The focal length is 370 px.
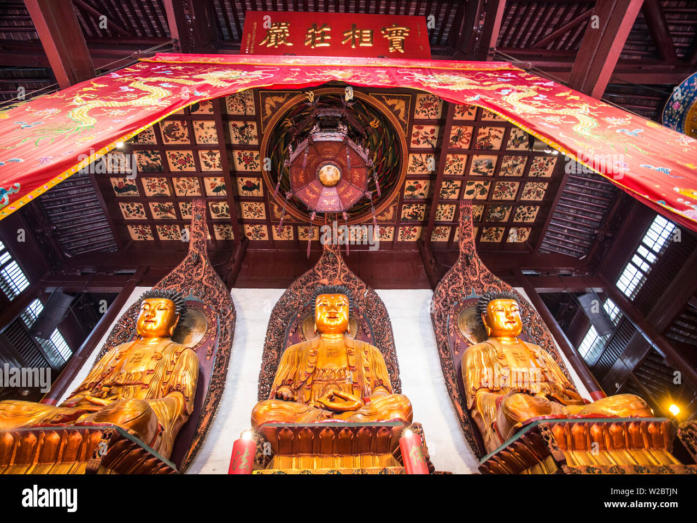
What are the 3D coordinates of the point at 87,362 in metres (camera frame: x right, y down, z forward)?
(-3.77, 1.45, 5.35)

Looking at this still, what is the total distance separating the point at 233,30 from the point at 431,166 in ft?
14.3

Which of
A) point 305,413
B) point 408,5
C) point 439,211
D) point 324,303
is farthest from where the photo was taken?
point 439,211

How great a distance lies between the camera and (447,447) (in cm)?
449

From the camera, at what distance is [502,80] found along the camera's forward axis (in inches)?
187

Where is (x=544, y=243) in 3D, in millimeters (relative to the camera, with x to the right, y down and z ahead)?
(4156, -388, 7816)

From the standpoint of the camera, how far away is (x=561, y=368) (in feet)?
15.9

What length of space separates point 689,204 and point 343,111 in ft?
16.9

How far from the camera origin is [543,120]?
3532 millimetres

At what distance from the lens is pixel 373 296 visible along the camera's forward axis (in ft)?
18.8

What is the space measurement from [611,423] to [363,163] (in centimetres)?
447

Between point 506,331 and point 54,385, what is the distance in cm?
609

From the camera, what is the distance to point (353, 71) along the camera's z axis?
477 cm

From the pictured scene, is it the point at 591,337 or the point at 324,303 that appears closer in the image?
the point at 324,303

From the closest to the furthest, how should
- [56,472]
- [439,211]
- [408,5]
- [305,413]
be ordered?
[56,472] → [305,413] → [408,5] → [439,211]

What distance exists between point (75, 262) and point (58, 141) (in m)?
5.25

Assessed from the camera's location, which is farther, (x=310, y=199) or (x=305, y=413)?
(x=310, y=199)

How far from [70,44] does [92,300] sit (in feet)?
21.0

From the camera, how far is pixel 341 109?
6.34 metres

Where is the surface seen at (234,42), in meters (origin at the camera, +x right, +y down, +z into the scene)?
(-2.10, -4.05, 6.85)

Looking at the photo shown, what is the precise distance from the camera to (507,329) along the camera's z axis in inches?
195

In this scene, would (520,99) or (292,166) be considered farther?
(292,166)

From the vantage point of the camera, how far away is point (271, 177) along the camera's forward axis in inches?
277
